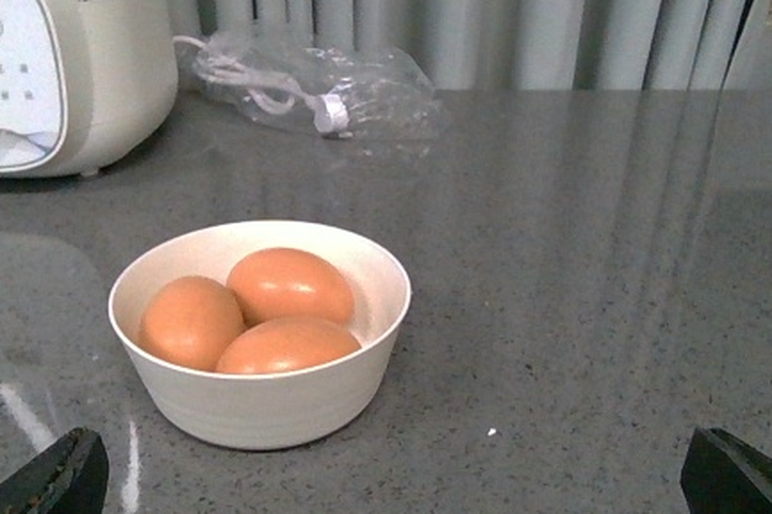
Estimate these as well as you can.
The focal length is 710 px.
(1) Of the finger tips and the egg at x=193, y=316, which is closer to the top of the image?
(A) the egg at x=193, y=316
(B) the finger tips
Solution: A
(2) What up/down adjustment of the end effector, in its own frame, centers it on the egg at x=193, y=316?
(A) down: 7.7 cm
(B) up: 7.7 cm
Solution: A
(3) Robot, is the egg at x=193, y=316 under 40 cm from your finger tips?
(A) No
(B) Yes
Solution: B
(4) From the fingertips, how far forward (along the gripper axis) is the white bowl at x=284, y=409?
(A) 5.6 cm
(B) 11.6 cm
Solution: B
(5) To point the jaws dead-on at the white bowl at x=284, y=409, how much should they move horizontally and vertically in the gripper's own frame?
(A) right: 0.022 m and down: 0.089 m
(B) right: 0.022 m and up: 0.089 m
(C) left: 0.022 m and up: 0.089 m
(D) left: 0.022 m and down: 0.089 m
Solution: D
